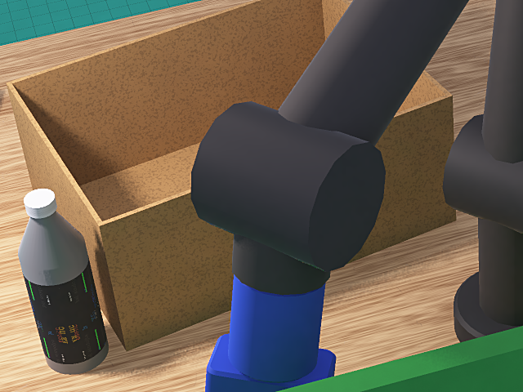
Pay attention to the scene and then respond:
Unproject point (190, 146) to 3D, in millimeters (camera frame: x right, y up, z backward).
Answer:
(-87, 61, -1838)

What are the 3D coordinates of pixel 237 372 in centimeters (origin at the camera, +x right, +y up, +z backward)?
(-1.8, -13.3, -112.6)

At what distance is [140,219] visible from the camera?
1.48 m

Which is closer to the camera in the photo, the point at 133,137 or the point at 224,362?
the point at 224,362

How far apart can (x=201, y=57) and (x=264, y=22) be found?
0.285 ft

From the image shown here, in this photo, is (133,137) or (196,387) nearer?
(196,387)

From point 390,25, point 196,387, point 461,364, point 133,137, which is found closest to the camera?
point 461,364

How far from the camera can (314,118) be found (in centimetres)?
105.9

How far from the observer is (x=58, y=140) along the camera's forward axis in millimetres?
1750

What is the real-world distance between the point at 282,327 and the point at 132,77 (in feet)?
2.35

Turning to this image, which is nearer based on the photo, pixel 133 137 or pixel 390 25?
pixel 390 25

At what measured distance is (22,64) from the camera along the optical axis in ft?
6.67

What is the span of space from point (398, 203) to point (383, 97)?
1.816 feet

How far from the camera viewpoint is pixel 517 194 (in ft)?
4.49

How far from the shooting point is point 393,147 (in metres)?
1.58

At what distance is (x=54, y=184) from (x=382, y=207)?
356 millimetres

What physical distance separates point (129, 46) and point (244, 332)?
69.0 cm

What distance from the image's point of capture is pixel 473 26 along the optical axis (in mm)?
1992

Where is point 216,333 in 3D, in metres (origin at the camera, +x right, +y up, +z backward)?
(-0.048, -0.145, -1.575)

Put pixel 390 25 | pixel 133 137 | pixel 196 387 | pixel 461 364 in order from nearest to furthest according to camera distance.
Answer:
pixel 461 364 → pixel 390 25 → pixel 196 387 → pixel 133 137

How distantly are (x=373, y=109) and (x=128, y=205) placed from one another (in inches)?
28.60

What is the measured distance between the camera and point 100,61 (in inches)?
67.63

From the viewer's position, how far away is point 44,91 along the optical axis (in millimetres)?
1706
